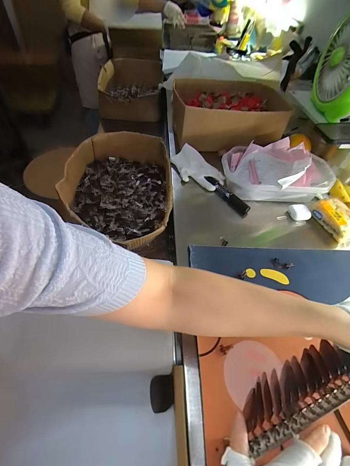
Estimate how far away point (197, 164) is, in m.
0.642
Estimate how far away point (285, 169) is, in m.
0.578
